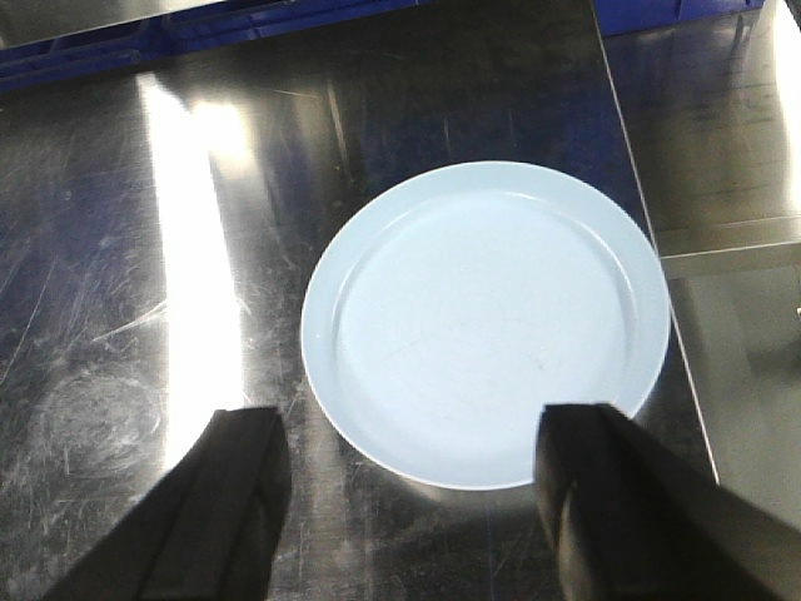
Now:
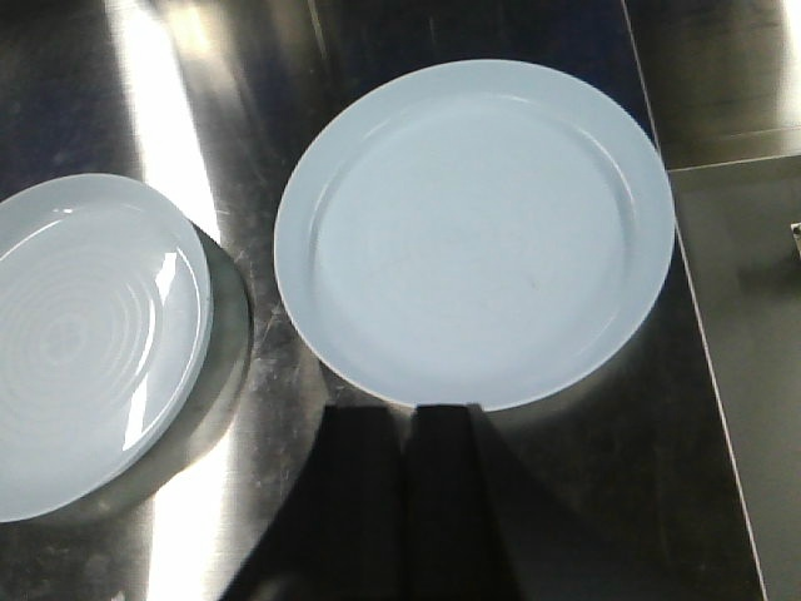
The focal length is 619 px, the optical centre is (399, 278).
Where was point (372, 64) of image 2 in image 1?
[392, 162]
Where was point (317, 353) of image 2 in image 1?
[338, 429]
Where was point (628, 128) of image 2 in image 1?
[626, 224]
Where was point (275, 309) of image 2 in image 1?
[300, 386]
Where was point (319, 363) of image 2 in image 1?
[340, 439]
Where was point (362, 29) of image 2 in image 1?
[384, 131]
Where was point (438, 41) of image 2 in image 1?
[452, 143]
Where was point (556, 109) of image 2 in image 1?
[559, 206]
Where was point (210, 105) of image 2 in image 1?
[242, 196]
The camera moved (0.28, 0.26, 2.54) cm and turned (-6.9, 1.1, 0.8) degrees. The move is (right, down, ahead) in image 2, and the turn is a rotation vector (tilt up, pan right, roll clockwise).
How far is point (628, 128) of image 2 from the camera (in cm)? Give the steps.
Match in image 1: (626, 224)
Lens distortion: small
Without the rotation = (626, 224) rotated by (6.9, -1.1, -0.8) degrees = (615, 145)
Disparity in y = 145 − 128 = 17 px
Pixels from centre = 145 − 278 = -133 px
Depth = (focal length × move down − pixels from centre × move ahead) ÷ disparity = (619 × 0.26 − (-133) × 2.54) ÷ 17 = (160.94 − (-337.82)) ÷ 17 = 498.76 ÷ 17 = 29.3 cm
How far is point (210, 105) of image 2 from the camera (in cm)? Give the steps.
Match in image 1: (242, 196)
Lens distortion: small
Without the rotation = (242, 196) rotated by (6.9, -1.1, -0.8) degrees = (224, 120)
Disparity in y = 120 − 105 = 15 px
Pixels from centre = 120 − 278 = -158 px
Depth = (focal length × move down − pixels from centre × move ahead) ÷ disparity = (619 × 0.26 − (-158) × 2.54) ÷ 15 = (160.94 − (-401.32)) ÷ 15 = 562.26 ÷ 15 = 37.5 cm
